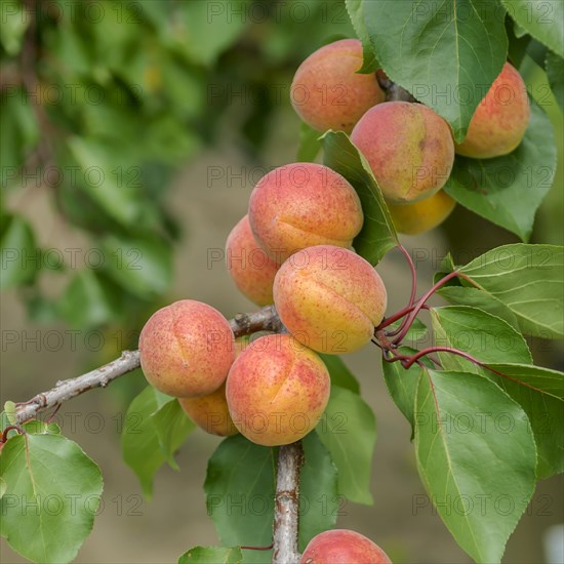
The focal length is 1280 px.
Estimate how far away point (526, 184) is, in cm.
60.4
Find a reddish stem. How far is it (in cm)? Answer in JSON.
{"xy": [412, 288], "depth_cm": 52.3}
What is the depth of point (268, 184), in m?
0.537
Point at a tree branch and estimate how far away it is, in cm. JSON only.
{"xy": [130, 365], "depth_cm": 53.7}
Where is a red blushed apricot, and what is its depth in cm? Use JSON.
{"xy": [304, 209], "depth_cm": 52.6}
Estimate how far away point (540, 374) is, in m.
0.501
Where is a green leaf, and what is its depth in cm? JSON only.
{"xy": [367, 194], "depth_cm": 54.5}
